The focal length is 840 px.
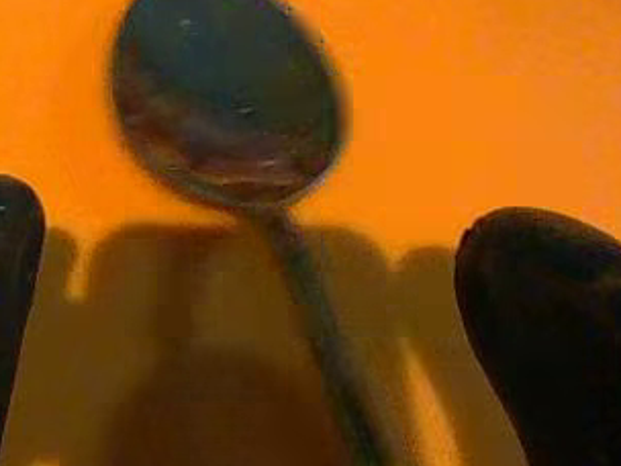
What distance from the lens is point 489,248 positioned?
10.1cm

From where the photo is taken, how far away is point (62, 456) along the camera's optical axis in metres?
0.11

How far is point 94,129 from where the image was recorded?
0.14 m

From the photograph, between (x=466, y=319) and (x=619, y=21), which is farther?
(x=619, y=21)

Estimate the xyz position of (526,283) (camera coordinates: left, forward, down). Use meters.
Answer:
(-0.023, 0.093, 0.005)

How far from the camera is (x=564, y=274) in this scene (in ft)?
0.28

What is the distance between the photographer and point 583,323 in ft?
0.27

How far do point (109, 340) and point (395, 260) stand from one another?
0.05 m

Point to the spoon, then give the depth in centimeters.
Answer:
(227, 95), 14.4 centimeters

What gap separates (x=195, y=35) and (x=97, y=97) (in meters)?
0.02

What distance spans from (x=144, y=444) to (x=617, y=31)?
121 mm

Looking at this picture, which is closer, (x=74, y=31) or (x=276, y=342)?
(x=276, y=342)

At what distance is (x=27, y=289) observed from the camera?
9.5cm

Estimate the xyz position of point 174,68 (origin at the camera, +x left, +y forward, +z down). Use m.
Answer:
(0.024, 0.145, -0.029)

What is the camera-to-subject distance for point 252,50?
151 millimetres

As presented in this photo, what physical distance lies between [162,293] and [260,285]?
15 millimetres

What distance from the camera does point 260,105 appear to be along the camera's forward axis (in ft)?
0.47

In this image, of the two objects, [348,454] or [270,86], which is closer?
[348,454]
